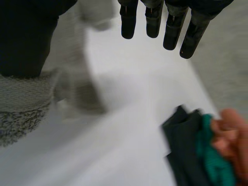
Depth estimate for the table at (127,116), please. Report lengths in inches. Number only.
13.0

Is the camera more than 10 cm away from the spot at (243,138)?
yes

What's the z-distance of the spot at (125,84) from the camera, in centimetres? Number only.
36.3

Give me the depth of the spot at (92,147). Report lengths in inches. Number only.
10.1

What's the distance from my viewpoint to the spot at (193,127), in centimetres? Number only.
37.9

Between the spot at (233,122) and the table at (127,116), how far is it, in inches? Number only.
9.0

